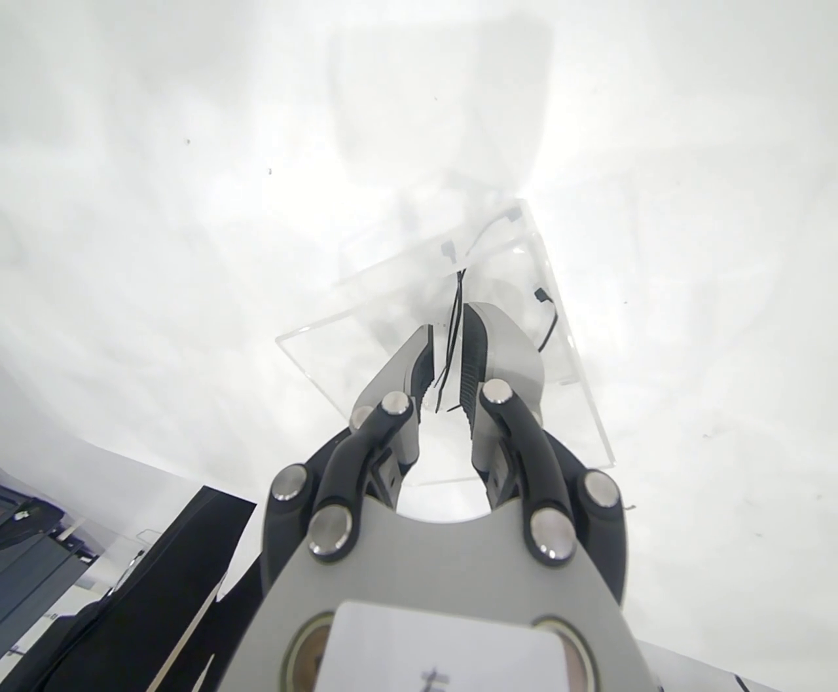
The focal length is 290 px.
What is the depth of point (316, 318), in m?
0.15
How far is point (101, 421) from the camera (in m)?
0.26
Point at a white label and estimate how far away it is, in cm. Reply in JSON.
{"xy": [444, 645], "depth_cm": 4.7}
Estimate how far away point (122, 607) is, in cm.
51.4
